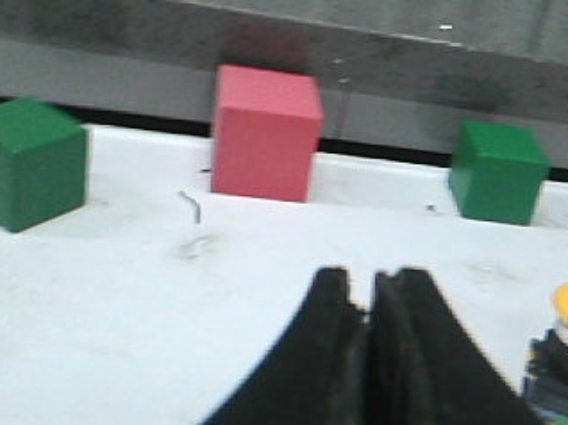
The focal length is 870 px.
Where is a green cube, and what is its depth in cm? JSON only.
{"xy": [20, 149], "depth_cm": 43.6}
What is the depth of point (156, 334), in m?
0.41
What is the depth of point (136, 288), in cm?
43.6
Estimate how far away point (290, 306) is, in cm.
45.0
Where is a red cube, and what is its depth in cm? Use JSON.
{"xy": [267, 109], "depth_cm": 50.9}
